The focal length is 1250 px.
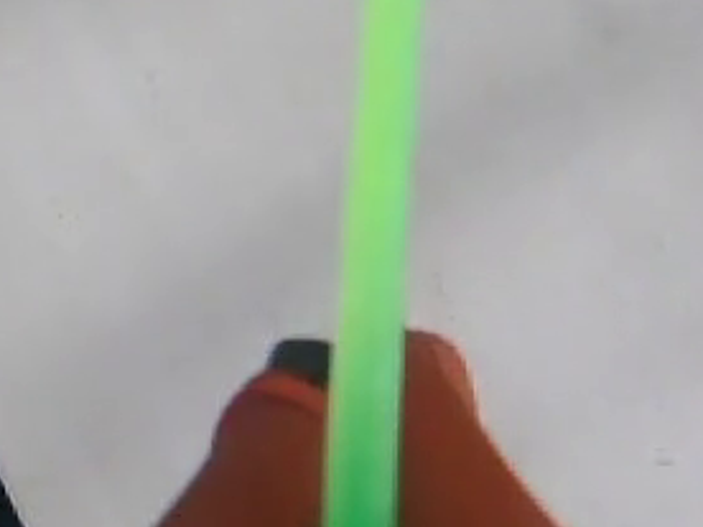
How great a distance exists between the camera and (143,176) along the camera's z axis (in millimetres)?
394

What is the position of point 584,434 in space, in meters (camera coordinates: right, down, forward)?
(0.065, 0.047, 0.360)

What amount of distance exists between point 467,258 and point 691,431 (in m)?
0.078

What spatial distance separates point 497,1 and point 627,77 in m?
0.048

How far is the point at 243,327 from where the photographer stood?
0.379 metres

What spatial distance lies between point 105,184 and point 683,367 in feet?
0.599

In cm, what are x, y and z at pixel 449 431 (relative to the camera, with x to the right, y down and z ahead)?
(0.7, 1.3, 9.7)

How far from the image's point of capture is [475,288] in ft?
1.222

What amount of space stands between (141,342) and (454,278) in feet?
0.313

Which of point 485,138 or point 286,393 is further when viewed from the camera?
point 485,138

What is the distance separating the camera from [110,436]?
377 mm

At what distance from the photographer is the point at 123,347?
1.255 ft

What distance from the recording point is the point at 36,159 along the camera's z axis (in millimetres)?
401

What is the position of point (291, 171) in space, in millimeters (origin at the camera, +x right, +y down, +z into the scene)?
(-19, -28, 388)

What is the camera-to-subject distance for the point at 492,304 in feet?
1.216

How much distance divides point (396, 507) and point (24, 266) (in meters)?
0.323

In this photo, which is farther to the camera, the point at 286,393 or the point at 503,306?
the point at 503,306

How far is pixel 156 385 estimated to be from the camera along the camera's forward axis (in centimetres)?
37.8

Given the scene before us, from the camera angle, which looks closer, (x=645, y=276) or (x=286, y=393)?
(x=286, y=393)

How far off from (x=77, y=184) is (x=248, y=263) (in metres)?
0.062

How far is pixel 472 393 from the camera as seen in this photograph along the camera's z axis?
1.172 feet
